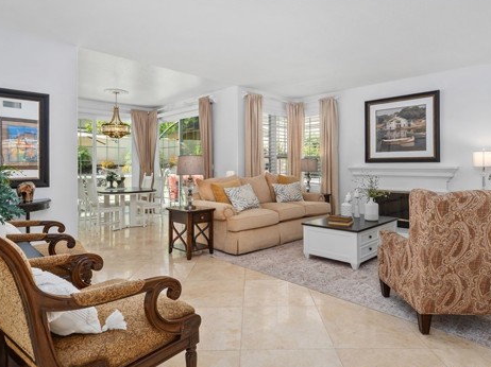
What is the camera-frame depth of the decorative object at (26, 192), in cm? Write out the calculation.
Edge pixels: (26, 181), (26, 203)
Actual span across the view ~ 24.7 cm
Span in pixels = 203 - 181 = 22 px
Focal length ~ 300 px
Depth = focal length * actual span / span in pixels = 300 * 24.7 / 22 = 336.8 cm
